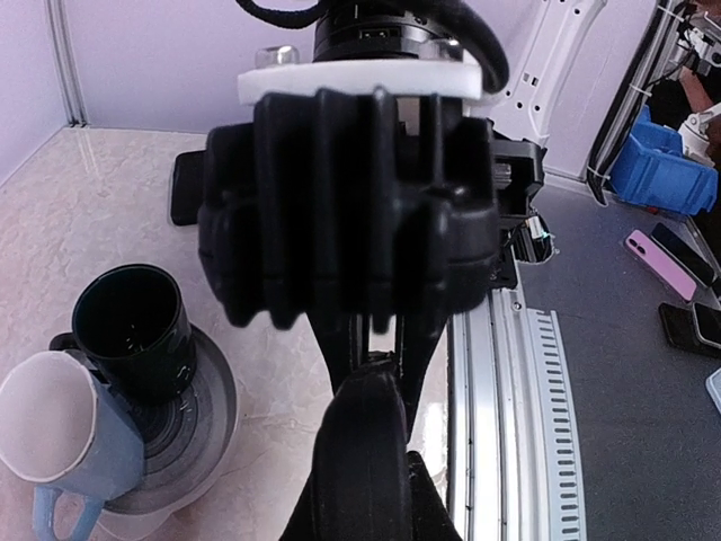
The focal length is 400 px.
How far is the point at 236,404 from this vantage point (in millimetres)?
293

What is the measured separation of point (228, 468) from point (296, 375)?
10.3 cm

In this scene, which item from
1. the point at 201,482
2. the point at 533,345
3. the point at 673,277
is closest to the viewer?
the point at 201,482

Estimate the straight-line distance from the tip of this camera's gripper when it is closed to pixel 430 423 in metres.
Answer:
0.252

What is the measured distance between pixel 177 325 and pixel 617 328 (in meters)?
0.477

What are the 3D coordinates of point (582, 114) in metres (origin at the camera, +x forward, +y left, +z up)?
(0.570, -0.377, 0.267)

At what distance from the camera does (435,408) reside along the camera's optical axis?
0.335 meters

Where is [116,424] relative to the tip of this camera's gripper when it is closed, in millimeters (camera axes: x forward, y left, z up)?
(104, 150, -42)

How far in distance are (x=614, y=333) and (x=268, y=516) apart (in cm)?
42.5

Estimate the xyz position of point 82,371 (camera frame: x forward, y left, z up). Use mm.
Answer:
(188, 163, -58)

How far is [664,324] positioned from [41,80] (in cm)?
109.3

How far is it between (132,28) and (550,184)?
2.553ft

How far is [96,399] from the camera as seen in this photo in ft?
0.582

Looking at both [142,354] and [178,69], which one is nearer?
[142,354]

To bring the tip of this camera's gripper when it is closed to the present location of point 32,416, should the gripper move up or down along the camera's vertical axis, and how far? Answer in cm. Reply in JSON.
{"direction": "down", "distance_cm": 4.5}

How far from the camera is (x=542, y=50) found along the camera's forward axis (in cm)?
30.7

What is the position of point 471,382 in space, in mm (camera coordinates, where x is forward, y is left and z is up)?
(357, -104, -105)

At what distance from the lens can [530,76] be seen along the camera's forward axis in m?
0.328

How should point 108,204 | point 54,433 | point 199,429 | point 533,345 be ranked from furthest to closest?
point 108,204, point 533,345, point 199,429, point 54,433

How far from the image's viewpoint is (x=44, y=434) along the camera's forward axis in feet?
0.640

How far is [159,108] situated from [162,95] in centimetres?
3.1

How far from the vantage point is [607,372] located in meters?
0.376

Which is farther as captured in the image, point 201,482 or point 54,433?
point 201,482

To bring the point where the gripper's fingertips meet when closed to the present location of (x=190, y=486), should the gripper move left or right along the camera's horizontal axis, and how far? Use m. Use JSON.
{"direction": "left", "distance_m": 0.131}

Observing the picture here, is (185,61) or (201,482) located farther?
(185,61)

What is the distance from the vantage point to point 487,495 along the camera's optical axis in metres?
0.283

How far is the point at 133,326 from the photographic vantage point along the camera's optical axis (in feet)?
0.994
